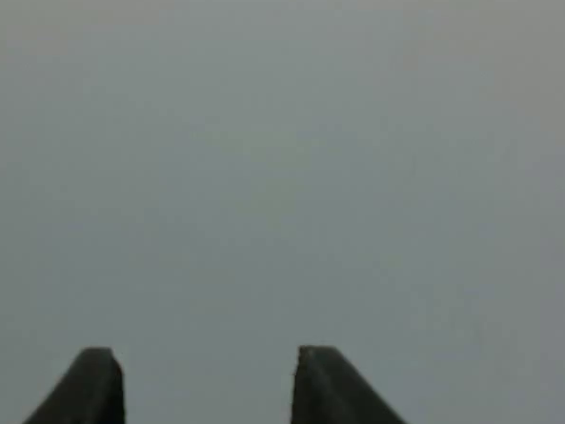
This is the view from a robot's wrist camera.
<question>How far does the camera sit from the point at 135,169?
1: 557 mm
2: 1195 mm</question>
<answer>1</answer>
<question>How far does the camera sit from the point at 179,48?
1: 281 mm
2: 533 mm</question>
<answer>2</answer>
<question>How far does the camera sit from the point at 564,258?
1: 851 mm
2: 590 mm</question>
<answer>2</answer>
<question>How far does the camera sit from the point at 36,179?
1: 557 mm
2: 346 mm</question>
<answer>1</answer>
